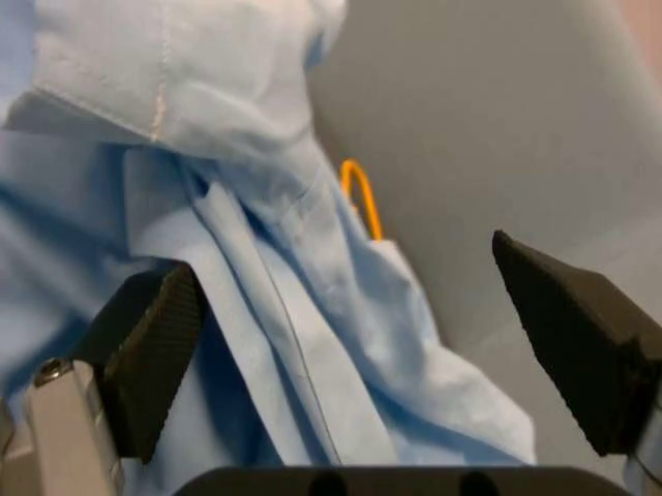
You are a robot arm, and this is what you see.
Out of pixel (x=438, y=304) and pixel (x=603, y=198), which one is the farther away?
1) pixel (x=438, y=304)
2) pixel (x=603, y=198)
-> 1
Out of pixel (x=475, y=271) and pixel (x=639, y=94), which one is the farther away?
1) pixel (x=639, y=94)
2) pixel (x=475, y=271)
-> 2
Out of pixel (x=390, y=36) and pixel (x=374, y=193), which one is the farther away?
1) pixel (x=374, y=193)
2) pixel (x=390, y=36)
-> 1
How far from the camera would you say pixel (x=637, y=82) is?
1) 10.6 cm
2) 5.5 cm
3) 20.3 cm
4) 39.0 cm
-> 4
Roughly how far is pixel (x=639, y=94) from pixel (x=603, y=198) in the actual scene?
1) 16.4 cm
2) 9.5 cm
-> 2
